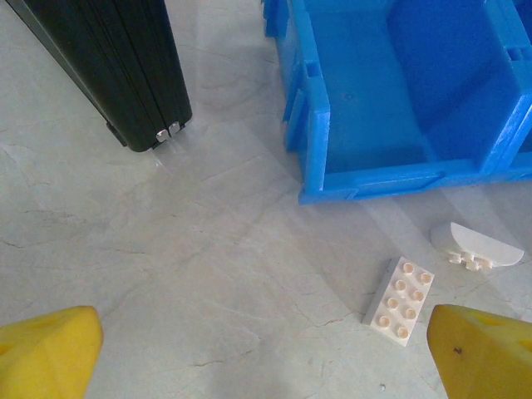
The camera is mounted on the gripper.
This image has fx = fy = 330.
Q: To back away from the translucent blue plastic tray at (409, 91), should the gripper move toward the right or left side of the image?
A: Left
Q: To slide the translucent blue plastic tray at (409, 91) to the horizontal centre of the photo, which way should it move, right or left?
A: Left
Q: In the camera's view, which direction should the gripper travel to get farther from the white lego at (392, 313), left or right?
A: Left
